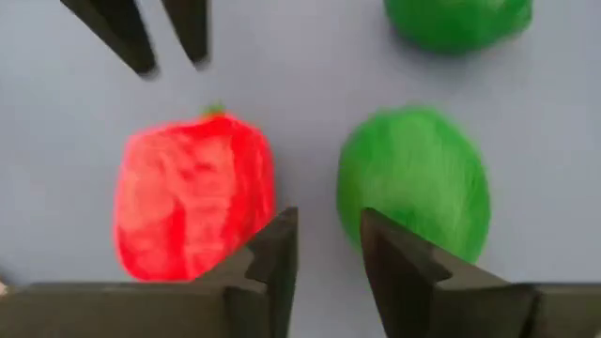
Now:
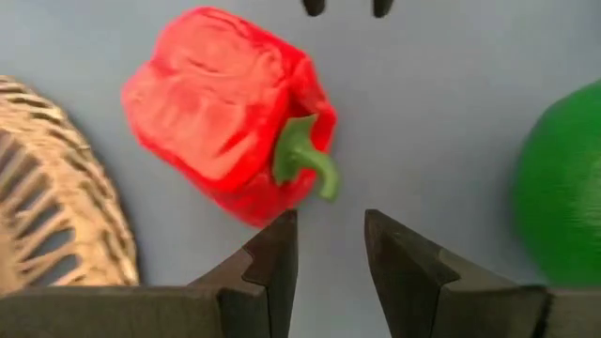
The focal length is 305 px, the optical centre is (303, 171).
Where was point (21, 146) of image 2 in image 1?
out of view
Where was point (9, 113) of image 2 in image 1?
out of view
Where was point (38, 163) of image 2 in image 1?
out of view
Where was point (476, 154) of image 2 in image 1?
[328, 180]
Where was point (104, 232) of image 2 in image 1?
out of view
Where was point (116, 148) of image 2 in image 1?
[40, 272]
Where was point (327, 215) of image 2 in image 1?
hidden
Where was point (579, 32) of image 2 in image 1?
[371, 70]
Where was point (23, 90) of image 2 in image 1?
out of view
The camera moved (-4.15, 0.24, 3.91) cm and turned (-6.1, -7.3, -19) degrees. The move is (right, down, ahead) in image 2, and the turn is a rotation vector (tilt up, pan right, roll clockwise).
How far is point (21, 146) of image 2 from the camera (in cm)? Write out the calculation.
Match in image 1: out of view, so can't triangulate
Depth by eye: about 17.8 cm
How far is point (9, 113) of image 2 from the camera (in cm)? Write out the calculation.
Match in image 1: out of view, so can't triangulate
Depth by eye: about 18.2 cm
